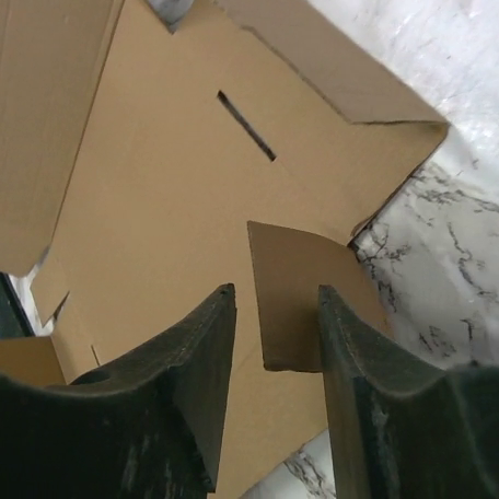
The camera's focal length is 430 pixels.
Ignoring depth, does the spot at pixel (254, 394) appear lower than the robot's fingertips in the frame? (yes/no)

Yes

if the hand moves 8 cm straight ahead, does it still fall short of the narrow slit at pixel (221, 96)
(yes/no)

Yes

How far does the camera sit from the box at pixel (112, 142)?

33.9 cm

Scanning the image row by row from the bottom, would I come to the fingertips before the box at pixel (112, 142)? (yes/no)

Yes

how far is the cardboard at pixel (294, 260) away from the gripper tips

2.1 cm

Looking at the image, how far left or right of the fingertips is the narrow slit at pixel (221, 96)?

Left by 3.6 cm

